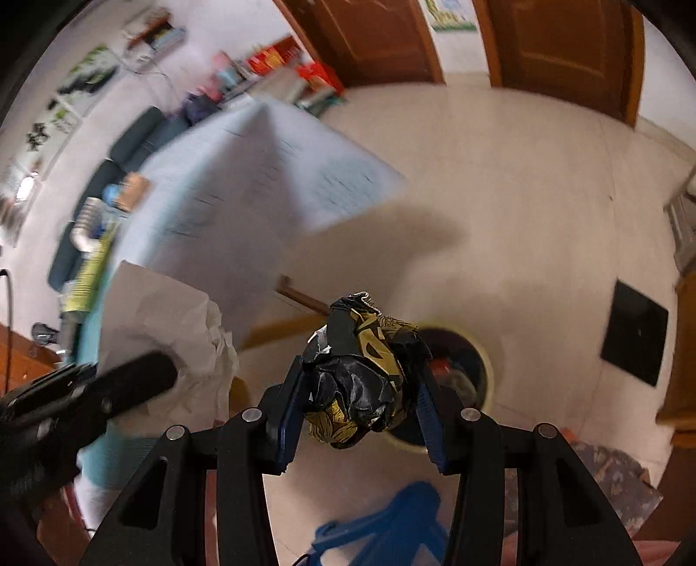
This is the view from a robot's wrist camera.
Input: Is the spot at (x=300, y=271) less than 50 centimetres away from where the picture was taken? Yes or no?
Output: no
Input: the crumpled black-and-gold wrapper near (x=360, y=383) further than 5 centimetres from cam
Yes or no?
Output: yes
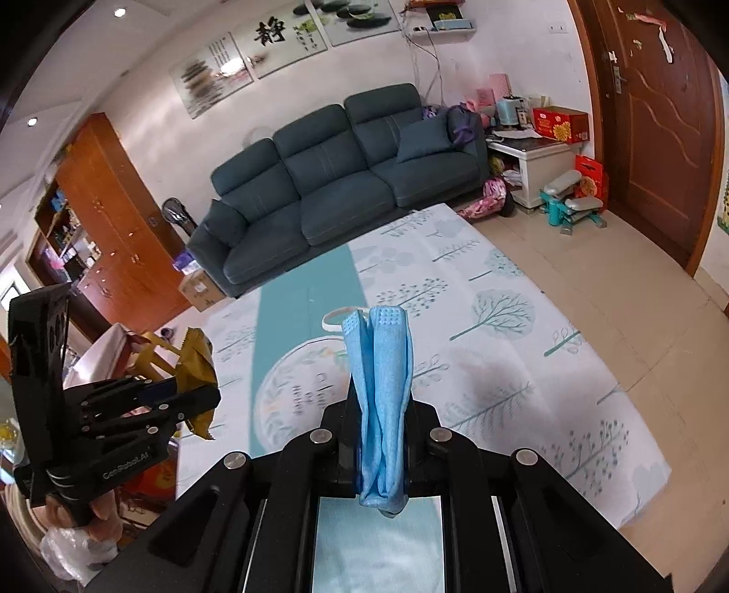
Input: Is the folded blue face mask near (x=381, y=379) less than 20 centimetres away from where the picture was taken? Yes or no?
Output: yes
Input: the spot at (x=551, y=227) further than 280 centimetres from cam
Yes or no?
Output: no
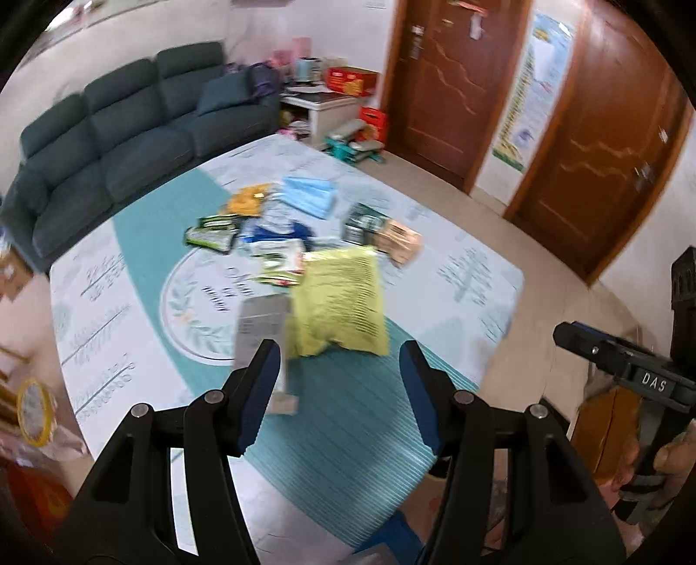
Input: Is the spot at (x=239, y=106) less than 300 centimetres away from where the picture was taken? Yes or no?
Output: yes
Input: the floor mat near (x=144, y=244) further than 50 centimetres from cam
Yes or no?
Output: no
